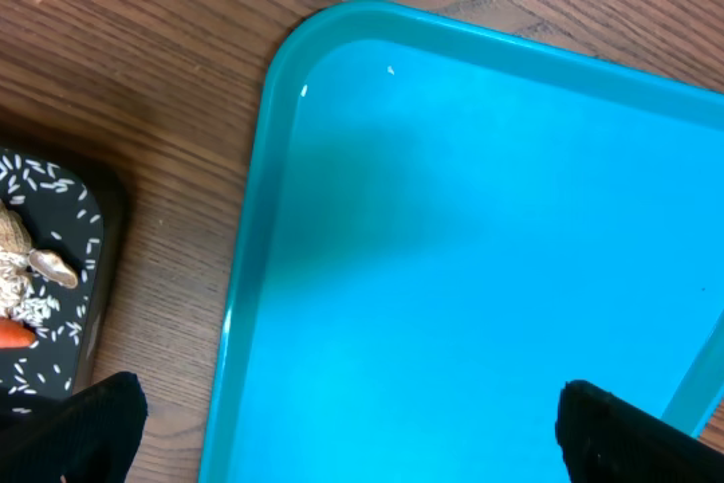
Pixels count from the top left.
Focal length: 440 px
**I need to center on the teal tray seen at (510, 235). Shift left or right? Return JSON.**
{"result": "right"}

**distance from camera to the teal tray, in millimeters? Return JSON.**
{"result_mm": 239}

